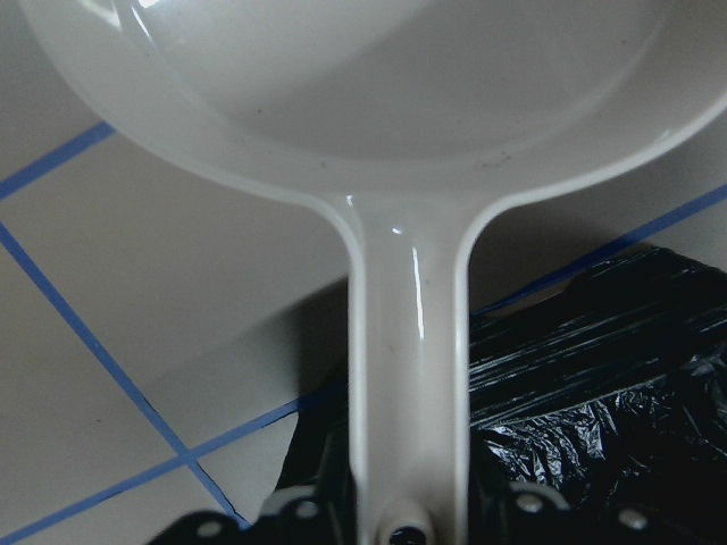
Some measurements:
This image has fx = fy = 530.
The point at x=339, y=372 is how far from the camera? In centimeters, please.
39.8
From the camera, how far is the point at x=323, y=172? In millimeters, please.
196
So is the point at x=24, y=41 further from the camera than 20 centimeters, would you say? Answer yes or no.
yes
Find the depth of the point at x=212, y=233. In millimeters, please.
359
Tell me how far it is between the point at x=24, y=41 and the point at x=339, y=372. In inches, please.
11.6
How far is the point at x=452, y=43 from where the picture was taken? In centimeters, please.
19.9
